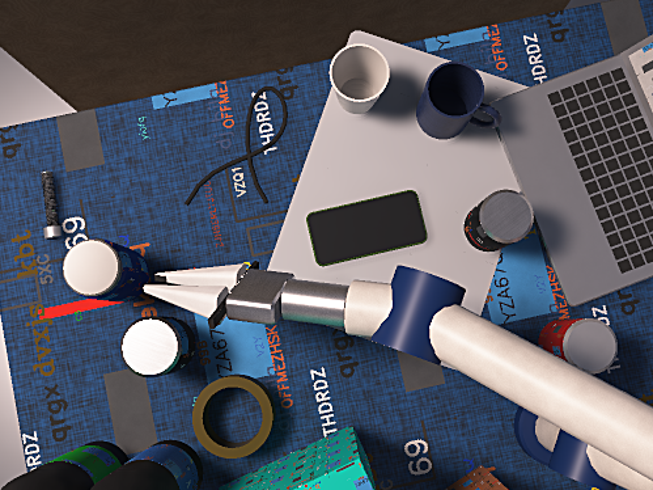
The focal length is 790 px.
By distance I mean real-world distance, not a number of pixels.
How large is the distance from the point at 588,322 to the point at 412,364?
0.239 meters

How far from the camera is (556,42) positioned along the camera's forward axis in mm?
1101

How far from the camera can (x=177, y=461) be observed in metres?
0.945

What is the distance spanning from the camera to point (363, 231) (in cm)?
106.7

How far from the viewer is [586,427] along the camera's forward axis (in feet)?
2.266

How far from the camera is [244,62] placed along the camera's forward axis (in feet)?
5.381

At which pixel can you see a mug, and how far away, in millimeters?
[454,98], 1089 millimeters

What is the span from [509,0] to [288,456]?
3.484 feet

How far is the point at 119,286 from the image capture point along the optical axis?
0.944 metres

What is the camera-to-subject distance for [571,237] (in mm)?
1060

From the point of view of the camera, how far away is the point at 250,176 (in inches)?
42.69

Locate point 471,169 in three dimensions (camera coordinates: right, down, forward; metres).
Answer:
(0.200, -0.104, 1.083)

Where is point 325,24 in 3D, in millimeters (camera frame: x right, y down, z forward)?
(-2, -428, 1528)

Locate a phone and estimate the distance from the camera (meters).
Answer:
(367, 228), 1.067 meters
